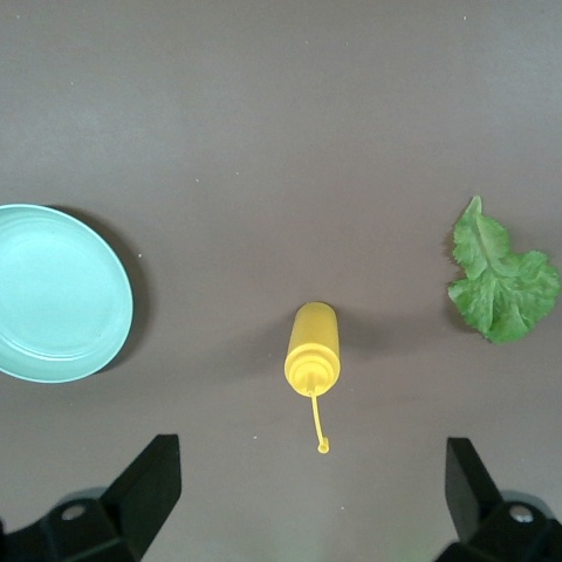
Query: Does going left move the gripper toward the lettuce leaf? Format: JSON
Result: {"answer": false}
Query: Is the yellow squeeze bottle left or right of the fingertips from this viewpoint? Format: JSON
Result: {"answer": "left"}
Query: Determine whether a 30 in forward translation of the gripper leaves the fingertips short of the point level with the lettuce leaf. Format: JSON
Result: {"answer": false}
